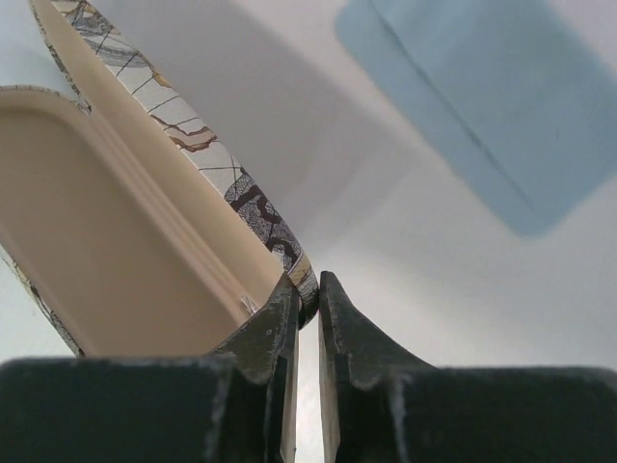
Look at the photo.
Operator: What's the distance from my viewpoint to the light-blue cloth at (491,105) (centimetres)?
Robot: 18.5 cm.
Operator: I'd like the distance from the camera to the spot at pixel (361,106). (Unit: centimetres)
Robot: 19.0 cm.
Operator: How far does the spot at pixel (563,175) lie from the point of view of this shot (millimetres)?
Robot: 186 mm.
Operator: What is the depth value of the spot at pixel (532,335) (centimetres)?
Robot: 19.6 cm.
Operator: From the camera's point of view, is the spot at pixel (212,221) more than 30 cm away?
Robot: No.
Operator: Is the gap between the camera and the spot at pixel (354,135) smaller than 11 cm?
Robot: No.
